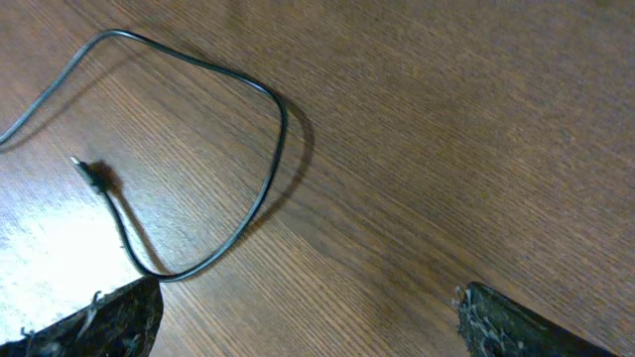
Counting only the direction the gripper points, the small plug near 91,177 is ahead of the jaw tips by 8.9 cm.
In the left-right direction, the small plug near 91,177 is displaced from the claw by 12.5 cm left.
